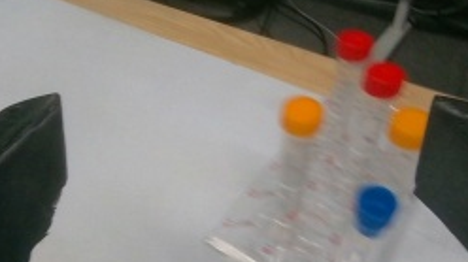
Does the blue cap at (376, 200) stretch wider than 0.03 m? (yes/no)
No

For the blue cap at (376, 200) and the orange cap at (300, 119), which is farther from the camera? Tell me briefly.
The farther one is the orange cap.

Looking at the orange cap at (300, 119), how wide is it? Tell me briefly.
Roughly 0.019 m.

